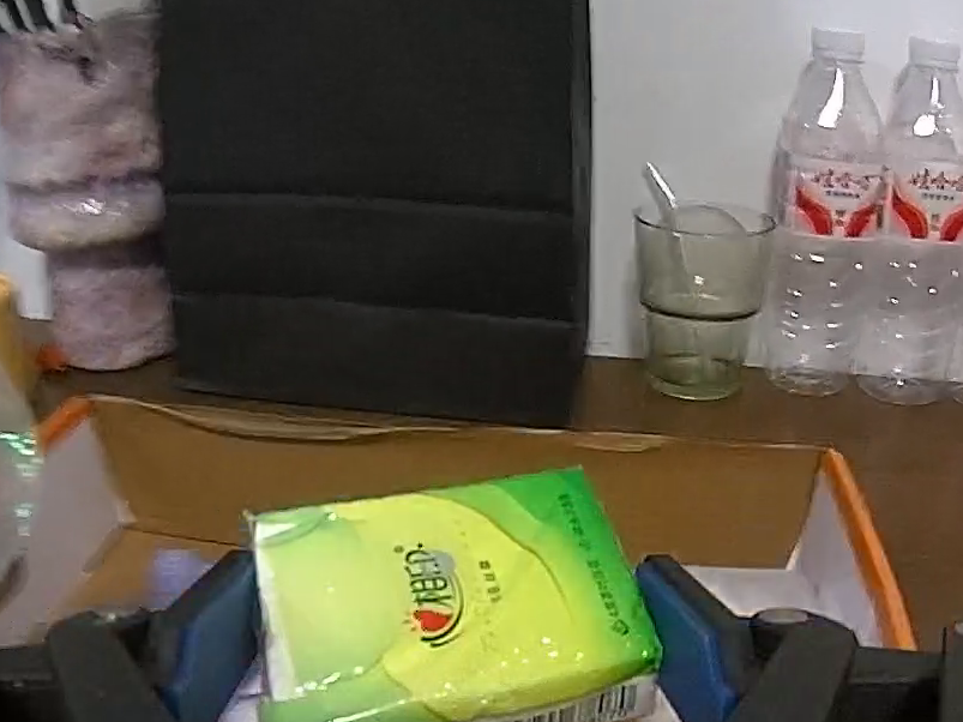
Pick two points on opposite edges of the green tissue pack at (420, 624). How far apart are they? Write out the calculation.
True span ≈ 5.4 cm
Opposite edges: (265, 647), (637, 593)
Span in pixels = √((637 - 265)² + (647 - 593)²) = 376 px
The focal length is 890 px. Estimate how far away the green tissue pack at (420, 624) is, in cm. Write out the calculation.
Depth = focal length · true span / span in pixels = 890 · 5.4 / 376 = 12.8 cm
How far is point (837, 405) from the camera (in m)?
0.527
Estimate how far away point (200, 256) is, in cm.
53.4
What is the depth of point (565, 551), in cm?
13.1
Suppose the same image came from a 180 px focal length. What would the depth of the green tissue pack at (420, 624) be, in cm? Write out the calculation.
Depth = focal length · true span / span in pixels = 180 · 5.4 / 376 = 2.6 cm
